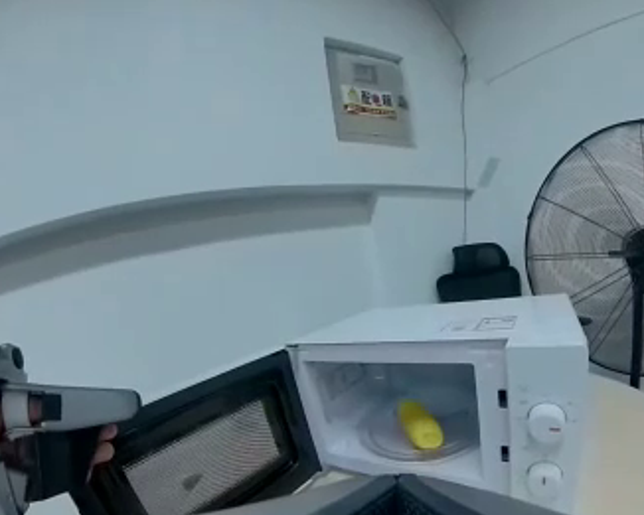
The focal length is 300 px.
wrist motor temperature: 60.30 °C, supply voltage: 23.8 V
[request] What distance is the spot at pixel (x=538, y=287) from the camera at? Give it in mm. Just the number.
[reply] 778
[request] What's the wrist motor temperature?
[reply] 60.30 °C
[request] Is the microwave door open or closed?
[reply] The microwave door is open.
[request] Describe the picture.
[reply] A white microwave sits in a pale-walled room with a yellow object on its glass plate, with a large fan and a black chair behind it and gripper parts in the foreground.
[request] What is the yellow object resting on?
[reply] It is on the round glass plate.
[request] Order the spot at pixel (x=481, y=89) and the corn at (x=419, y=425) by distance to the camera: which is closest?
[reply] corn at (x=419, y=425)
